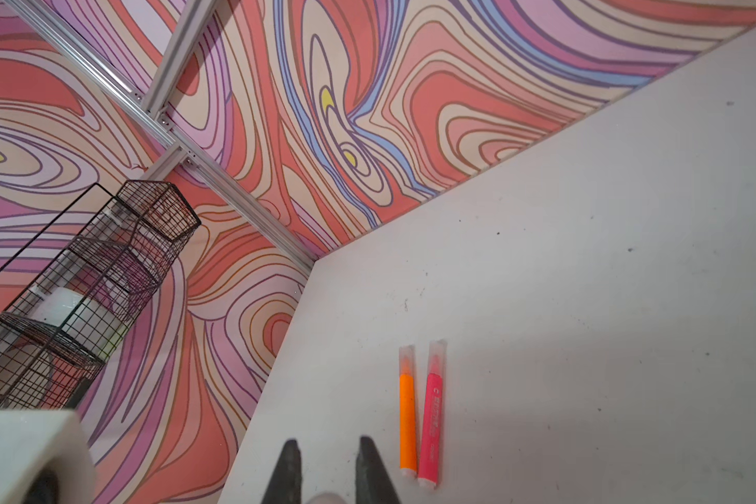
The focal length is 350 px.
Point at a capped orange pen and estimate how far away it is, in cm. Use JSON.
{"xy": [407, 419], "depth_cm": 35.4}
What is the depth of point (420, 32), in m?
0.469
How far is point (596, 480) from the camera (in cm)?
22.8
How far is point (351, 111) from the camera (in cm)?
57.3
